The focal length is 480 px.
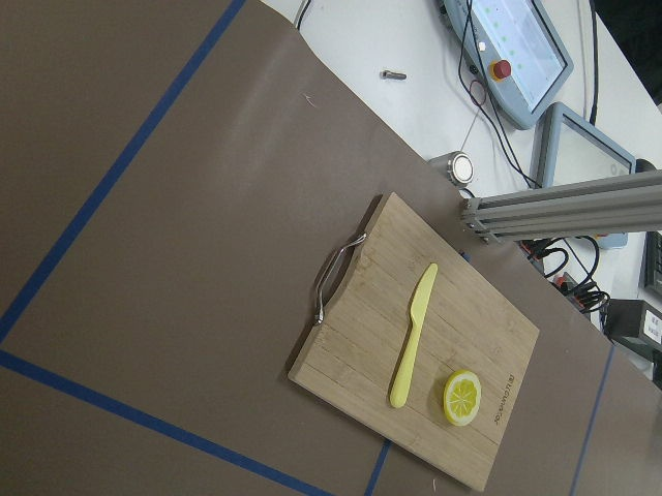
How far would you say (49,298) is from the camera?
37.7cm

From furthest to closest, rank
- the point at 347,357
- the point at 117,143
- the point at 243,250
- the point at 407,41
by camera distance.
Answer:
the point at 407,41, the point at 347,357, the point at 243,250, the point at 117,143

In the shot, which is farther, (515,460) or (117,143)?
(515,460)

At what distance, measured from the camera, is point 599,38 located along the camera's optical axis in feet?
3.475

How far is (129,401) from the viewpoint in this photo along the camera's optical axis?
406 mm

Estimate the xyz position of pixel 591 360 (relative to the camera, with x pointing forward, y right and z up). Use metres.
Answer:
(0.795, 0.430, -0.181)

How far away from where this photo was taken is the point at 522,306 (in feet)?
2.300

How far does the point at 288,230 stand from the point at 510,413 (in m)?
0.407

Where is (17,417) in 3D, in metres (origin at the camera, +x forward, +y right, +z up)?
(0.362, -0.238, -0.127)

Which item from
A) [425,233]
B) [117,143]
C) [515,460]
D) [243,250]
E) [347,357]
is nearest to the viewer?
[117,143]

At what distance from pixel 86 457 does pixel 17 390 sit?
7.7cm

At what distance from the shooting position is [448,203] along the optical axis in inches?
24.58

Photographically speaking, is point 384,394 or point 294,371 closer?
point 294,371

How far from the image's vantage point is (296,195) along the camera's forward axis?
502 mm

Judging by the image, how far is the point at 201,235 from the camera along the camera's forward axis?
1.462ft

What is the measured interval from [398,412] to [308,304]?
0.167 meters

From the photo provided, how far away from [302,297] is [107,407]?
0.670 feet

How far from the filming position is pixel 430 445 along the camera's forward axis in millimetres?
570

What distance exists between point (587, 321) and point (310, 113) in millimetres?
585

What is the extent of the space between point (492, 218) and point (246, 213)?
31.3cm

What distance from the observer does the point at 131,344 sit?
40.9cm

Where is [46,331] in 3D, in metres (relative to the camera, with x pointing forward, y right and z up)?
(0.375, -0.223, -0.063)
